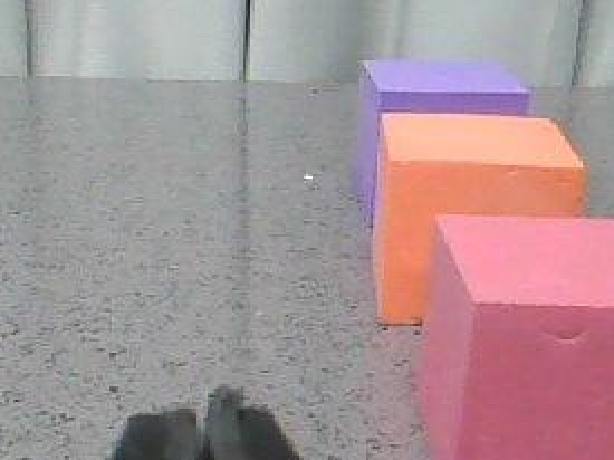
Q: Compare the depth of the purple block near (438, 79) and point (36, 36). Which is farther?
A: point (36, 36)
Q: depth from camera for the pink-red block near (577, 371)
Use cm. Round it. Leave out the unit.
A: 27
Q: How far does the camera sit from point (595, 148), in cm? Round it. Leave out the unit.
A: 61
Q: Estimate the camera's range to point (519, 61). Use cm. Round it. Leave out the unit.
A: 72
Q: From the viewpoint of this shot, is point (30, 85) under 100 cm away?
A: yep
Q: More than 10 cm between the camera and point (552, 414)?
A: yep
